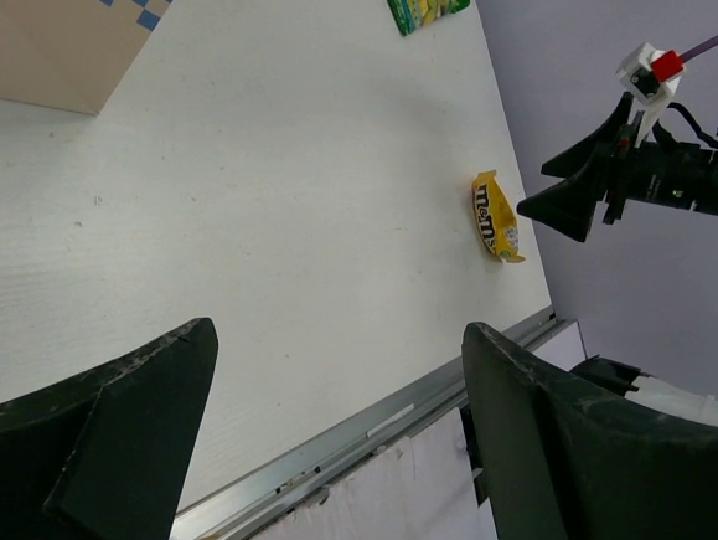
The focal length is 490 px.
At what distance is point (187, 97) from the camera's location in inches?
14.25

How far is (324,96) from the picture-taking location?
1.551ft

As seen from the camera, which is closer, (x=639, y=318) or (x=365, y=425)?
(x=365, y=425)

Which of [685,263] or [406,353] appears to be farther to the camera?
[685,263]

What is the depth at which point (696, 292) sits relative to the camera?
0.71 metres

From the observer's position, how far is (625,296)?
771mm

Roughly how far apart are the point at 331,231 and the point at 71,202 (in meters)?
0.22

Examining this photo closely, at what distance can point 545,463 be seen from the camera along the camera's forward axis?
0.278ft

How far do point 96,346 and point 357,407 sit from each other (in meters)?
0.23

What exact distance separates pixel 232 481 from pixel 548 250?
2.197 feet

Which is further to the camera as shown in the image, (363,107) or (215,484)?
(363,107)

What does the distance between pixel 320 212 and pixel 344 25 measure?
0.726ft

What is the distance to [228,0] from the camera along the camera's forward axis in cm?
40.7

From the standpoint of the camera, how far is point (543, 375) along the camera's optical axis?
98 mm

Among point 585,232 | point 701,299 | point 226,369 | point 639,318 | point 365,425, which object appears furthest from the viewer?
point 639,318

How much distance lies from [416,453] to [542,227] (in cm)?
50.3

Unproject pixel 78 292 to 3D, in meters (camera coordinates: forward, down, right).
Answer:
(0.284, 0.013, -0.166)

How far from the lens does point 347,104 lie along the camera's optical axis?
0.50m

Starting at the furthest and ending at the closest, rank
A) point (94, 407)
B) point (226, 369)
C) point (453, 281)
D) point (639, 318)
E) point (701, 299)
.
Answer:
point (639, 318) → point (701, 299) → point (453, 281) → point (226, 369) → point (94, 407)

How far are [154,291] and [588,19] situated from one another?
74.9 centimetres

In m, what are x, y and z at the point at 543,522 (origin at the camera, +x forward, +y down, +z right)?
(0.086, 0.045, 0.033)

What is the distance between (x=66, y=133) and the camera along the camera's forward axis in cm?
29.5

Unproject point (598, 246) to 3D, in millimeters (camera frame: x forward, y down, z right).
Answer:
(783, -38, 384)
